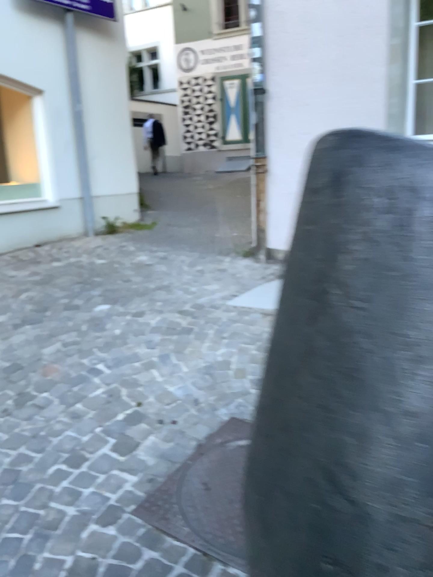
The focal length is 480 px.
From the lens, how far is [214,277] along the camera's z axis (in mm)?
3830

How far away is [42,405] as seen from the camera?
2.20 m

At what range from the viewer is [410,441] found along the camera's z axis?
560 mm

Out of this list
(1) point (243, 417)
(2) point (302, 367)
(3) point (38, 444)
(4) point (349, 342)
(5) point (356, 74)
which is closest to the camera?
(4) point (349, 342)

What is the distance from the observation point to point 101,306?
3.26 metres

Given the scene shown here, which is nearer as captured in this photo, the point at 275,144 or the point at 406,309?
the point at 406,309

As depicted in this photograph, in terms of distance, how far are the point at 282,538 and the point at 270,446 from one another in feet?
0.43

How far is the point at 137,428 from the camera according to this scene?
204cm

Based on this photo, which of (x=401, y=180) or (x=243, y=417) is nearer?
(x=401, y=180)

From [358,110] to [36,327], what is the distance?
9.31ft

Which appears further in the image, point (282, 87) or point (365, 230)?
point (282, 87)

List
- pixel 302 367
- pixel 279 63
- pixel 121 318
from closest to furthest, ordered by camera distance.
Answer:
pixel 302 367 → pixel 121 318 → pixel 279 63

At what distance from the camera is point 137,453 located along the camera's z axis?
1.89 metres

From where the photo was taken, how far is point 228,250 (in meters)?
4.67

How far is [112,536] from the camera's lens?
4.97 ft

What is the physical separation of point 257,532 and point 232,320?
7.44ft

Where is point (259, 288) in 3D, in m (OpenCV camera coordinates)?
(0.31, 0.05, 3.46)

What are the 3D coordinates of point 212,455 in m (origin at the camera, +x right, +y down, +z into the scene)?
(-0.01, 0.68, 1.89)

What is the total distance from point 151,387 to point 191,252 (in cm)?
246

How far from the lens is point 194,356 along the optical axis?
2.60 metres

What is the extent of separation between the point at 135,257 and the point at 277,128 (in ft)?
5.66

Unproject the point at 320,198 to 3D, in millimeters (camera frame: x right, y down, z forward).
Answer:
(147, -118, 680)

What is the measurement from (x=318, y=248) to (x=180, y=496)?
1295 mm
